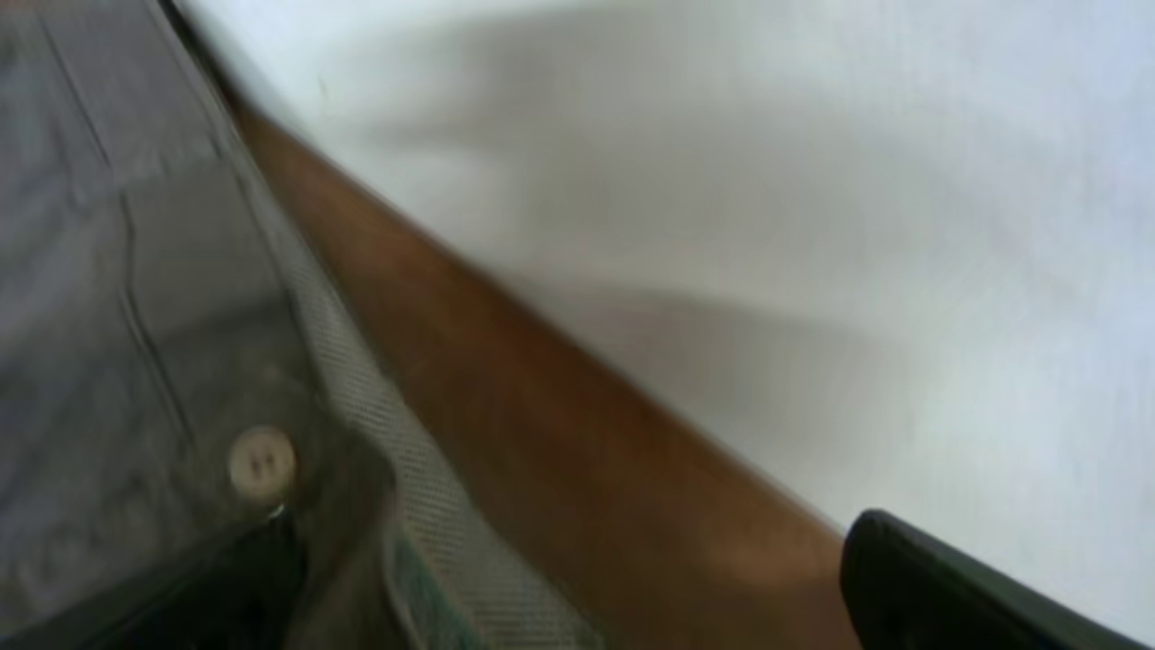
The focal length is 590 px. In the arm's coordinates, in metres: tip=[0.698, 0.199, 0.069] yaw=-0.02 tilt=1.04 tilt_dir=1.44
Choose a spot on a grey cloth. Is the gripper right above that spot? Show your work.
Grey cloth: pixel (154, 358)
Going straight down, the gripper lands at: (520, 606)
Gap right in the picture ≈ -0.109 m
Gap up in the picture ≈ 0.059 m
Picture right, in the arm's axes = (cos(yaw), sin(yaw)) = (cos(-0.02), sin(-0.02)) = (1.000, -0.020)
Picture up, in the arm's axes = (-sin(yaw), cos(yaw)) = (0.020, 1.000)
Move = gap right * picture right + gap up * picture up = -0.109 * (1.000, -0.020) + 0.059 * (0.020, 1.000) = (-0.108, 0.061) m
New position = tip + move = (0.698, 0.199) + (-0.108, 0.061) = (0.590, 0.260) m
Distance to move = sqrt((-0.108)^2 + 0.061^2) = 0.124 m
Lined up (within 0.02 m)? 0.124 >= 0.02, so no
